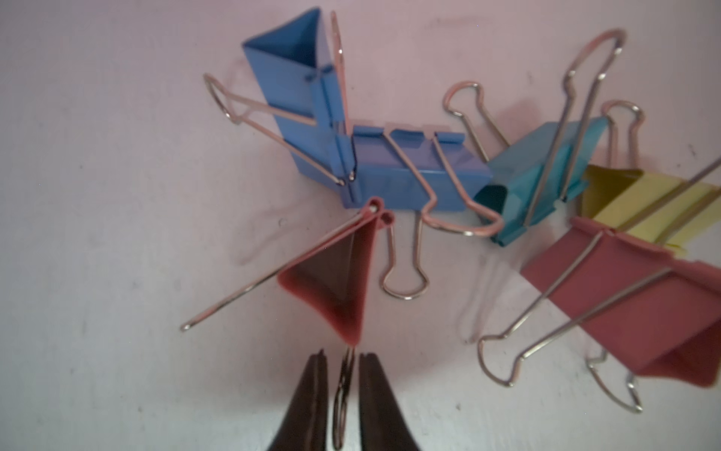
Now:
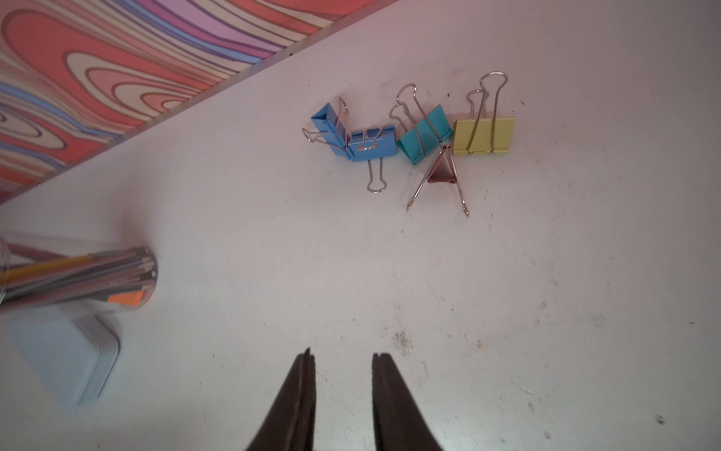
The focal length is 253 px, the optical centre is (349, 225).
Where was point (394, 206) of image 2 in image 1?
[444, 340]
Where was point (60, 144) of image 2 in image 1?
out of view
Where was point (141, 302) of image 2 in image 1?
out of view
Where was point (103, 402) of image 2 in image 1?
out of view
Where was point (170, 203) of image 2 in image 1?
out of view
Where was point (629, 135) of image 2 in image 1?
out of view
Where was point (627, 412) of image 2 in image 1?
out of view
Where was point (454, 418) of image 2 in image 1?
out of view
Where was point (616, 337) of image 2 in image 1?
out of view
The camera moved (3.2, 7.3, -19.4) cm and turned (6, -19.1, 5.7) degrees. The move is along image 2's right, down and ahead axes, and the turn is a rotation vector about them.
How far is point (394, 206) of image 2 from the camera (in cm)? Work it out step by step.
Same point in image 1: (444, 340)
Lens distortion: small, but non-square pixels can throw off triangulation
Depth by eye: about 28.1 cm
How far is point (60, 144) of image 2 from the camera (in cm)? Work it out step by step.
Same point in image 1: out of view, so can't triangulate
Depth by eye: about 44.1 cm
